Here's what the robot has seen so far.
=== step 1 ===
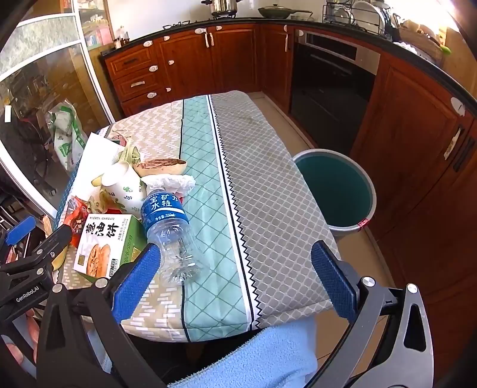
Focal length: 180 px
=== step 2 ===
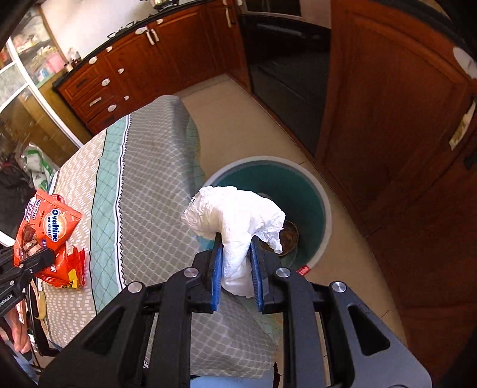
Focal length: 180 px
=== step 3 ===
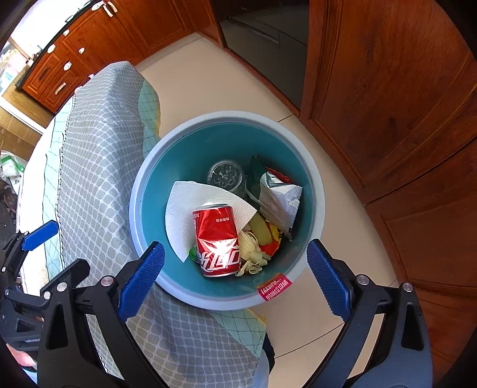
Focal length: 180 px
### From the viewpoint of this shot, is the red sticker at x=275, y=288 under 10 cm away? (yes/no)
No.

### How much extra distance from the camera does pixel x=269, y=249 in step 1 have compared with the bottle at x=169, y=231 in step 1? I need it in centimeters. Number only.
3.8

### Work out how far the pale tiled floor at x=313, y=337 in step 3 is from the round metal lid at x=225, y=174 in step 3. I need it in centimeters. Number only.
64.1

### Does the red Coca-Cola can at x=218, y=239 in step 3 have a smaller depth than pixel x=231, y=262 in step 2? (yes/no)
No.

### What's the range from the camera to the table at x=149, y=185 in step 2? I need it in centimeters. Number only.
28.8

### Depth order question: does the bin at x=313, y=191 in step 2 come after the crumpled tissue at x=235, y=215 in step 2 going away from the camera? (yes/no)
Yes.

